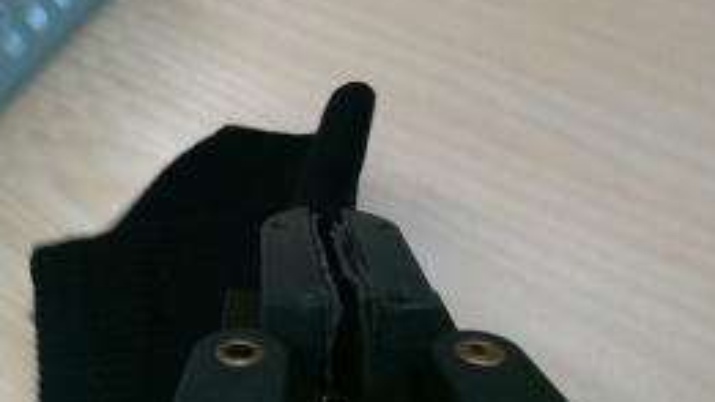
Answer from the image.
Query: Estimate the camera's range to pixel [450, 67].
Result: 26.0 centimeters or so.
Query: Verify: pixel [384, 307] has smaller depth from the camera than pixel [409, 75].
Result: Yes.
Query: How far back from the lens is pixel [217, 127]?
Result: It's roughly 23.6 centimeters from the lens.
